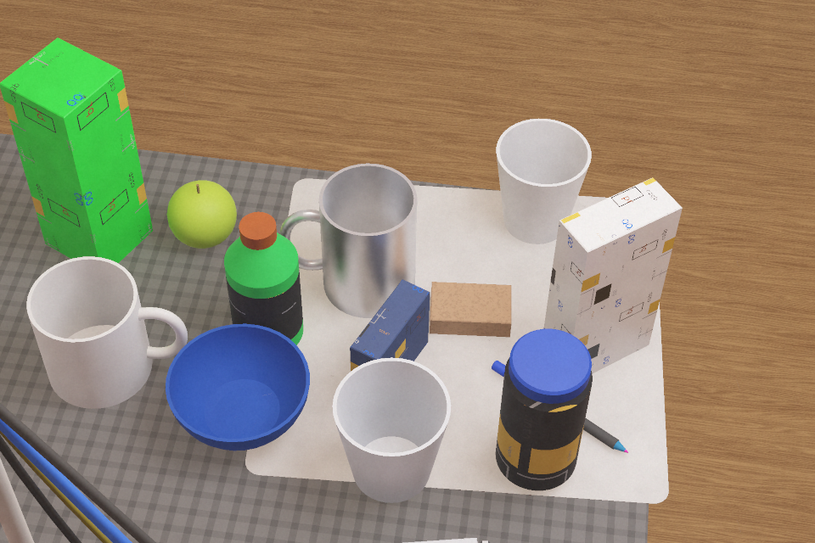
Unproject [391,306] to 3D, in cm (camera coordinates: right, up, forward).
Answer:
(-1.3, -2.9, 116.3)

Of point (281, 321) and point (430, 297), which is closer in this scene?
point (281, 321)

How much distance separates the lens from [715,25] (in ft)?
8.40

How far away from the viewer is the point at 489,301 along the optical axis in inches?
48.52

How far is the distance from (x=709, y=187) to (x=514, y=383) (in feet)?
4.41

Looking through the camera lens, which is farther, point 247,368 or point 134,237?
point 134,237

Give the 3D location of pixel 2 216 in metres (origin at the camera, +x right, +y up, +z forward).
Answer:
(-0.383, 0.052, 1.318)

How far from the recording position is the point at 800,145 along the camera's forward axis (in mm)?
2367

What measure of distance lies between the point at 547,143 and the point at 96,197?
411 mm

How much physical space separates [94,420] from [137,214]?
8.02 inches

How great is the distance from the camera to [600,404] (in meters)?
1.19

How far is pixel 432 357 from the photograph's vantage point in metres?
1.22

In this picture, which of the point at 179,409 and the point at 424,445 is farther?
the point at 179,409

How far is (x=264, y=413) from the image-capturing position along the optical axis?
1.18 metres

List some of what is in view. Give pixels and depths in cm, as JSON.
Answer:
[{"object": "box", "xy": [470, 309], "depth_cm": 122.7}, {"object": "jar", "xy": [543, 409], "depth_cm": 104.0}]

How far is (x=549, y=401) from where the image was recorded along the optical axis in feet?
3.39

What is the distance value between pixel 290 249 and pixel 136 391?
0.18 metres

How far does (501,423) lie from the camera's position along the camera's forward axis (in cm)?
110.0
